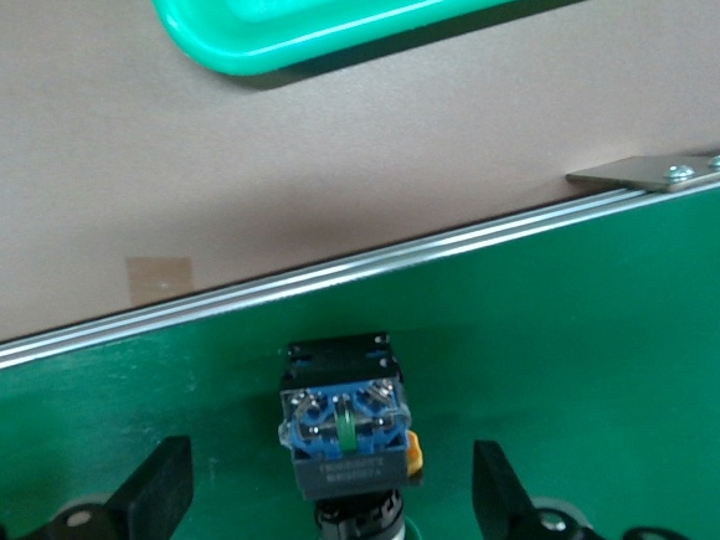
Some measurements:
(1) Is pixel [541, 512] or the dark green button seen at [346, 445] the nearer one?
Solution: The closer one is pixel [541, 512].
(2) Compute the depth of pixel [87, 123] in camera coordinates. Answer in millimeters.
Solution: It's about 201 millimeters away.
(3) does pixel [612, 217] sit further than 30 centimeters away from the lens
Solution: Nope
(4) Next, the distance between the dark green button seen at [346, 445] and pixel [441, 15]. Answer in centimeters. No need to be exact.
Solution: 15 centimeters or so.
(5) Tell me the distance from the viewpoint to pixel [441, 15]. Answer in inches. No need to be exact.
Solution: It's roughly 7 inches from the lens.
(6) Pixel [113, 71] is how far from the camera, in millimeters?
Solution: 196 millimeters from the camera.
